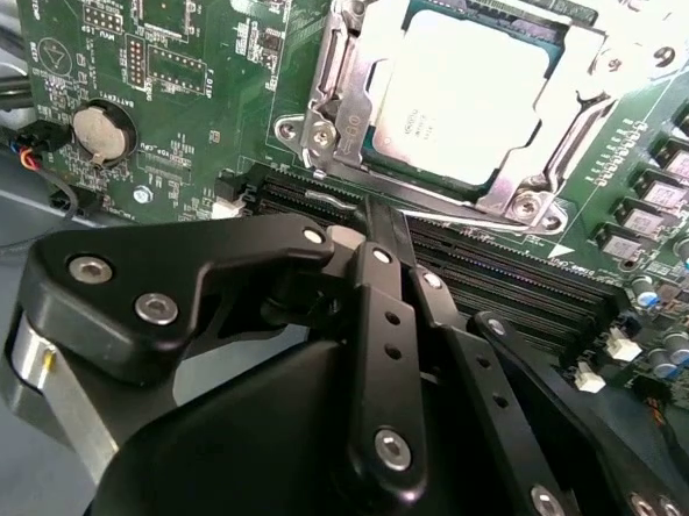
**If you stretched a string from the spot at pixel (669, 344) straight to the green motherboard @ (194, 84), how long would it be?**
19.7 cm

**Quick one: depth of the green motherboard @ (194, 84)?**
15.4 cm

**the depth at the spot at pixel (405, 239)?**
14.0 cm

